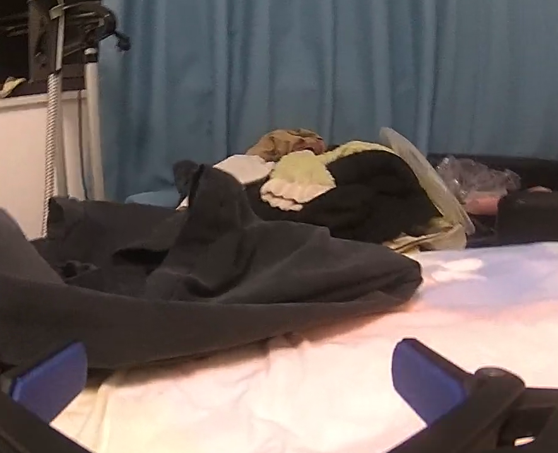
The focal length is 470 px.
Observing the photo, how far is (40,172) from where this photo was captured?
150.6 cm

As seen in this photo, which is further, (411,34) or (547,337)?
(411,34)

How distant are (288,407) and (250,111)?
1263 mm

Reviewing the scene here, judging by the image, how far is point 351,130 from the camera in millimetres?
1493

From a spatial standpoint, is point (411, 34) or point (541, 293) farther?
point (411, 34)

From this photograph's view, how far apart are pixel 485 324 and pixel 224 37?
4.087ft

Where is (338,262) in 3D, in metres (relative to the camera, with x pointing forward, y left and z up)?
(0.422, -0.053, -0.032)

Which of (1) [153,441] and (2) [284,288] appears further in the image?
(2) [284,288]

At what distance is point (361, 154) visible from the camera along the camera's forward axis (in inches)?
44.75

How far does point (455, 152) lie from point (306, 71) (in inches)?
22.60

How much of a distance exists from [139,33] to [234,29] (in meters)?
0.30

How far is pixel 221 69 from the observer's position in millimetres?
1398

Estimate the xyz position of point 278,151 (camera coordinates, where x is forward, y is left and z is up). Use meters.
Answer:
(1.313, 0.000, 0.210)

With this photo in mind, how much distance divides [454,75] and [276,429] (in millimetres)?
1459

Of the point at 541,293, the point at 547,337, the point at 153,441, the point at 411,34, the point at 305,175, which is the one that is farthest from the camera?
the point at 411,34

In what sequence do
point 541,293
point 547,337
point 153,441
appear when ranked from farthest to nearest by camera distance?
point 541,293
point 547,337
point 153,441

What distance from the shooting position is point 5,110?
1452 mm

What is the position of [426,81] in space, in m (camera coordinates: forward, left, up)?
(1.418, -0.480, 0.464)

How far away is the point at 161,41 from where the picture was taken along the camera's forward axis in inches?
53.20

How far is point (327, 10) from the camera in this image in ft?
4.52

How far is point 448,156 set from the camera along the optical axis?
1434 millimetres

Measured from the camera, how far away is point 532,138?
5.003 ft

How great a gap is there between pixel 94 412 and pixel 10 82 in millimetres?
1653
